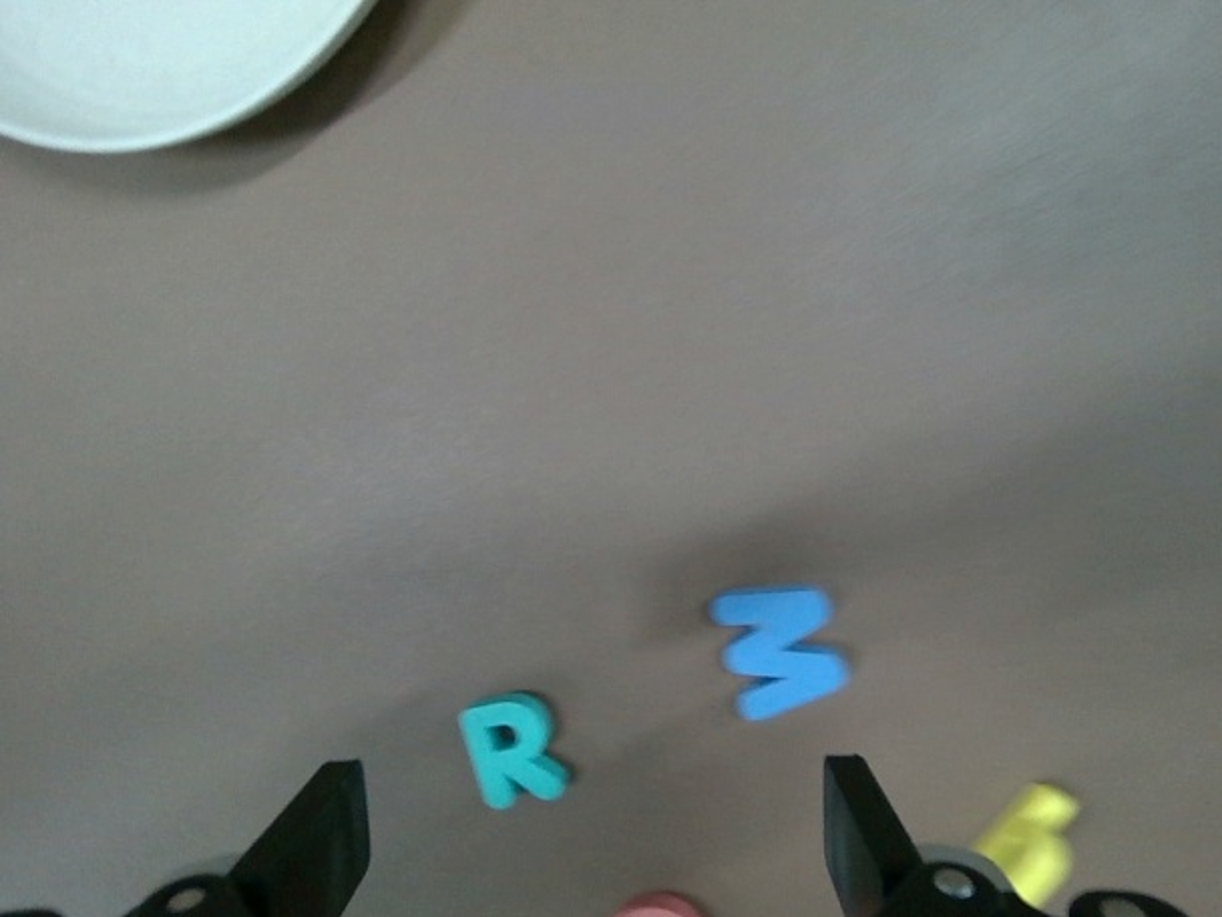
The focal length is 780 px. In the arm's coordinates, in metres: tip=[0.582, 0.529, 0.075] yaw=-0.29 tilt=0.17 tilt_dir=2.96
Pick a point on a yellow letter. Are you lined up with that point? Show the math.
Yellow letter: pixel (1026, 841)
Spot straight below the gripper: (650, 651)
Offset right in the image: about 0.109 m
Offset up in the image: about -0.050 m
Image right, in the arm's axes = (cos(yaw), sin(yaw)) = (cos(-0.29), sin(-0.29)) = (0.958, -0.286)
Image up, in the arm's axes = (-sin(yaw), cos(yaw)) = (0.286, 0.958)
Move = offset right * image right + offset up * image up = 0.109 * (0.958, -0.286) + (-0.050) * (0.286, 0.958) = (0.090, -0.079) m
Target = tip + move = (0.582, 0.529) + (0.090, -0.079) = (0.672, 0.450) m
Length of the move = sqrt(0.090^2 + (-0.079)^2) = 0.120 m
Lined up (within 0.02 m)? 0.120 >= 0.02, so no
